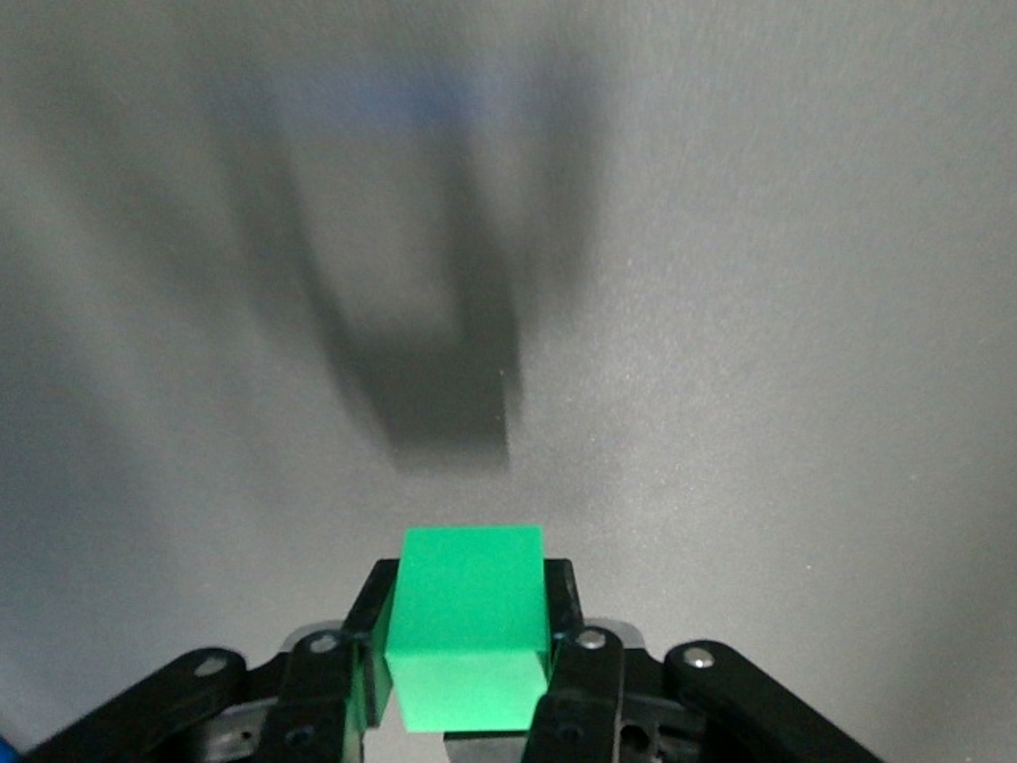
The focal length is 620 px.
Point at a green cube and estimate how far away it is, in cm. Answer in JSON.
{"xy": [467, 647], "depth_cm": 12.6}
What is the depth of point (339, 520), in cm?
20.8
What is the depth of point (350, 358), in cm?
17.4
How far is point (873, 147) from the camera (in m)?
0.142
